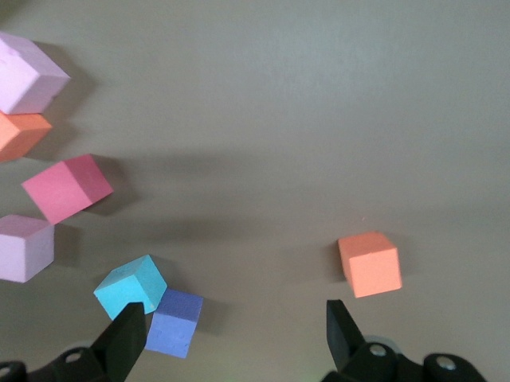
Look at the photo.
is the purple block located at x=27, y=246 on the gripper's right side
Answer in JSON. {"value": false}
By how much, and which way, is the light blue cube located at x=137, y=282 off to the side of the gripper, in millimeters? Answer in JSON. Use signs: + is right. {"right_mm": -141}
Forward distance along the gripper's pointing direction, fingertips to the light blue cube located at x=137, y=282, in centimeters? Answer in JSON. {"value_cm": 22.6}
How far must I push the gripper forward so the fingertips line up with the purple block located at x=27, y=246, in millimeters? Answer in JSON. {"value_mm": 220}
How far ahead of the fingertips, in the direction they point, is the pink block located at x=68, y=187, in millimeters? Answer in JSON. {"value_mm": 203}
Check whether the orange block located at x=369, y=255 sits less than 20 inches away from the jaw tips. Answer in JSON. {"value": true}
